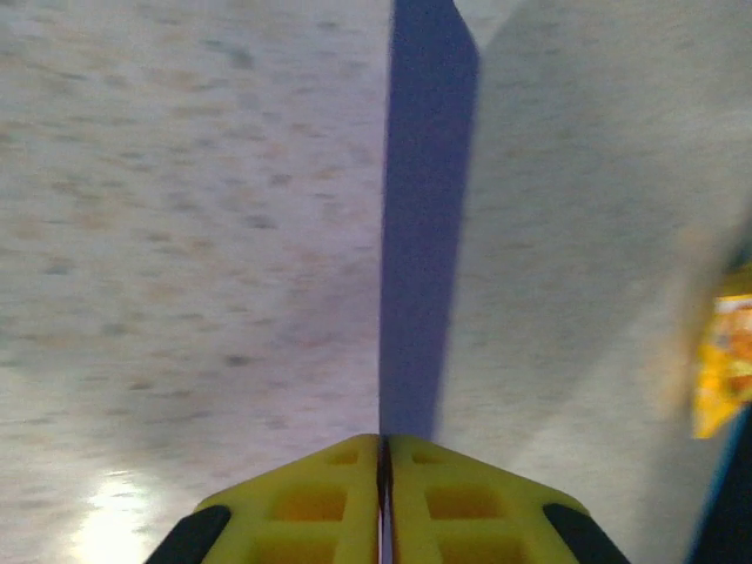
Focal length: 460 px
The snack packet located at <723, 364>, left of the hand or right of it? I'd say right.
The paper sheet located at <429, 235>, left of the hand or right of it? I'd say right.
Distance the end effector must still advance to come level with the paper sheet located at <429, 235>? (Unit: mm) Around 79 mm to go.
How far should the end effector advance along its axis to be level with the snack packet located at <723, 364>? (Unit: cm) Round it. 19 cm or so.
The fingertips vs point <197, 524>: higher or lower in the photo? In the photo, the fingertips appear higher than point <197, 524>.
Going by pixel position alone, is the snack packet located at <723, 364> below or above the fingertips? The snack packet located at <723, 364> appears above the fingertips in the shot.
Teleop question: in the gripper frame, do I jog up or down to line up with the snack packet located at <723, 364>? It's down in the gripper's frame.
